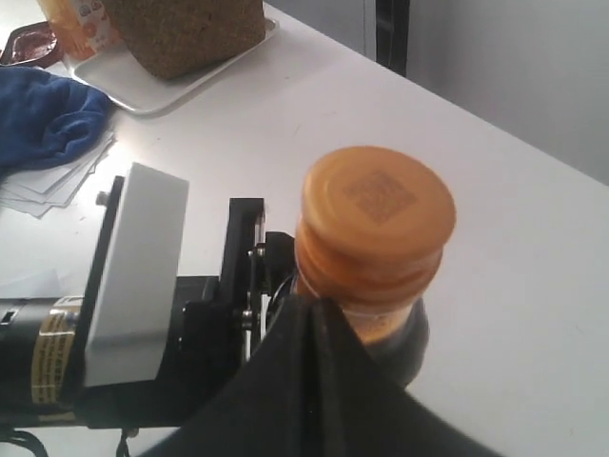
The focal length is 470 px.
Relative to the camera, the blue cloth at <48, 118> sits at a depth of 54 centimetres.
The estimated depth of the spot at pixel <290, 265> from the camera is 22 centimetres.
The segment joining the blue cloth at <48, 118> and the cork block at <186, 32> has a length of 19 centimetres.
The cork block at <186, 32> lies at roughly 57 centimetres from the camera.
From where the picture was taken, the spot at pixel <308, 48> is about 64 centimetres away.
The spot at pixel <104, 36> is at a depth of 68 centimetres.
The distance between the camera and the spot at pixel <306, 93> comes out to 57 centimetres.
